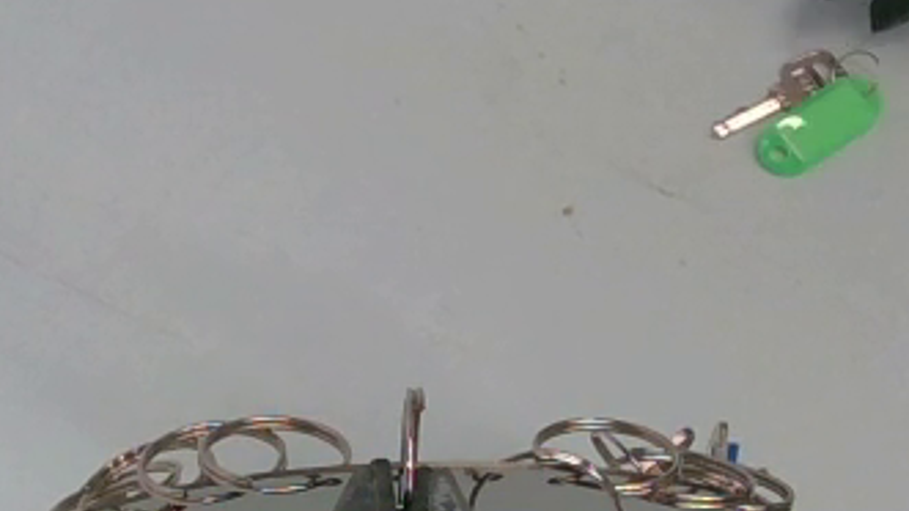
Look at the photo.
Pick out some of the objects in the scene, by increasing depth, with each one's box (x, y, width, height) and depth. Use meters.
1. green key tag: [755, 74, 129, 102]; 0.390 m
2. silver key: [711, 49, 138, 91]; 0.401 m

